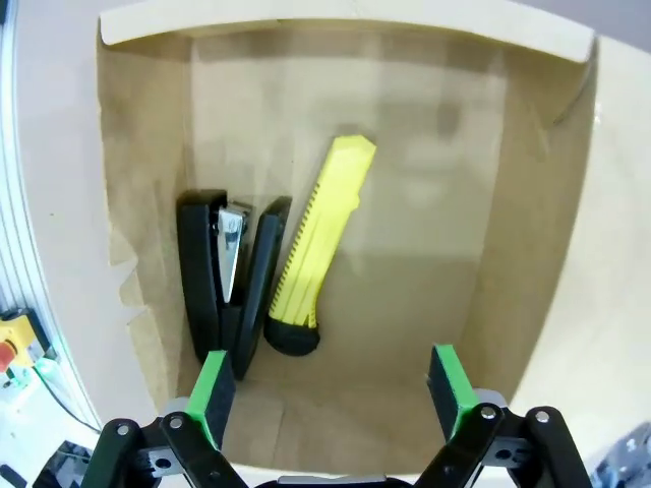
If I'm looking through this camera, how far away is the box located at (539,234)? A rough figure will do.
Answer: About 15 cm.
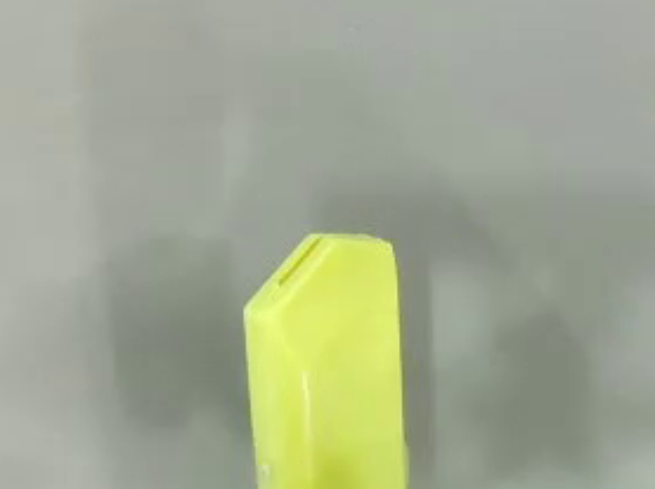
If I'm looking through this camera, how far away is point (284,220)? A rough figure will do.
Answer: About 15 cm.
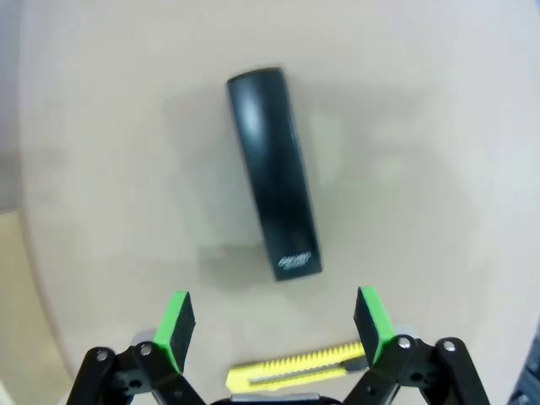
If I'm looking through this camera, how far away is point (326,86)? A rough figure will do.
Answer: About 18 cm.
